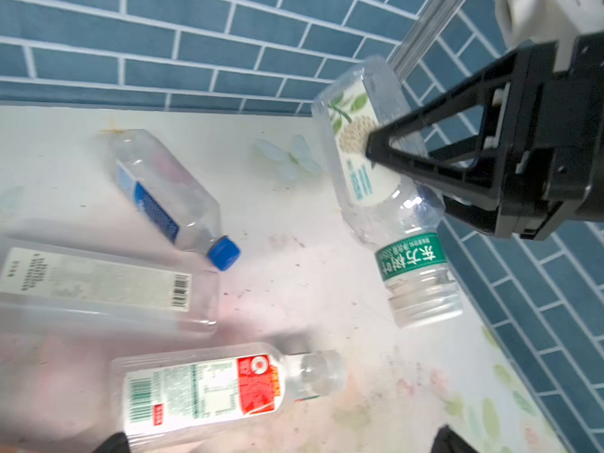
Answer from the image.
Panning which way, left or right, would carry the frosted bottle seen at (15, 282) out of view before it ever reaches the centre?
Right.

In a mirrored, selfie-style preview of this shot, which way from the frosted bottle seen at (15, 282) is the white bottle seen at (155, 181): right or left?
Left.

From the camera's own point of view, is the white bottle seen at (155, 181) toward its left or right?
Left.

